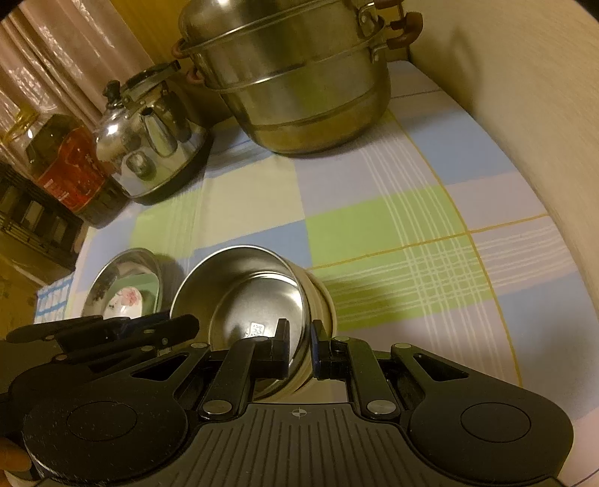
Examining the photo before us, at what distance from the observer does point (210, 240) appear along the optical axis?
0.391m

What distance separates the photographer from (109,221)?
540 millimetres

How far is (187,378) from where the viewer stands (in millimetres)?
69

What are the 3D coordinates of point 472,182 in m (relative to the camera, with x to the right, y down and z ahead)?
(0.213, -0.094, 0.287)

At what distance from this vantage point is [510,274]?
22.5 centimetres

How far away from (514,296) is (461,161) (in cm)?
18.8

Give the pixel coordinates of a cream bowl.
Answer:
(324, 300)

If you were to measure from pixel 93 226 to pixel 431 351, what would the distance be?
2.330 ft

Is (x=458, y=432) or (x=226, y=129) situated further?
(x=226, y=129)

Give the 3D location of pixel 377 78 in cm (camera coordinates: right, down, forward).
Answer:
(10.6, -24.3, 31.1)

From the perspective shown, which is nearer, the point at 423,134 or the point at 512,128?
the point at 512,128

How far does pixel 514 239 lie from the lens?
237 mm

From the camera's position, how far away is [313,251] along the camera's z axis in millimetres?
321

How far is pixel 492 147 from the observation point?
0.297 meters

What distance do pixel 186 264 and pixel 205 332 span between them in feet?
0.721

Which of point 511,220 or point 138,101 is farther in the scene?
point 138,101

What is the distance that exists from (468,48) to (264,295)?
429 millimetres

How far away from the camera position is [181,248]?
16.17 inches
